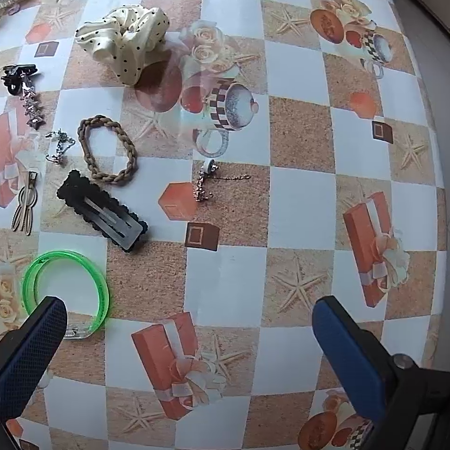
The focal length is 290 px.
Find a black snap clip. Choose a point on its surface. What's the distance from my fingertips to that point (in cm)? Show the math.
Where the fingertips would meet: at (190, 297), depth ≈ 12.9 cm
Black snap clip: at (101, 213), depth ≈ 22.7 cm
Ahead = object depth − fingertip depth = 22.7 − 12.9 = 9.8 cm
Right of the fingertips ≈ -7.1 cm
Down from the fingertips ≈ -4.0 cm
Distance = √(ahead² + right² + down²) = √(9.8² + (-7.1)² + (-4.0)²) = 12.7 cm
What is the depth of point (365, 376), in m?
0.063
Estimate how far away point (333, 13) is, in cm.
24.7
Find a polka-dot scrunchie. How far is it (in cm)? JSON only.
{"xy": [127, 35], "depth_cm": 19.7}
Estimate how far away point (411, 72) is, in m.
0.235
